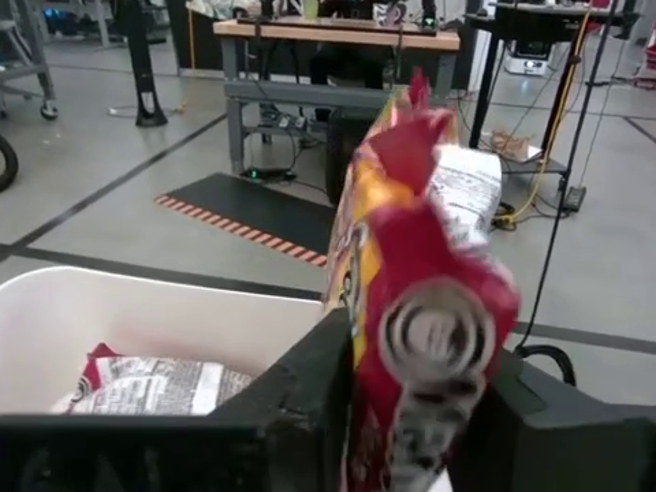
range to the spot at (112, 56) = 5.20 m
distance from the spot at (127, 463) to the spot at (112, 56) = 6.15 m
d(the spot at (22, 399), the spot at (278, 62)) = 2.59 m
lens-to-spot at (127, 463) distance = 0.04 m
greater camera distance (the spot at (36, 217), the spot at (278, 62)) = the spot at (278, 62)
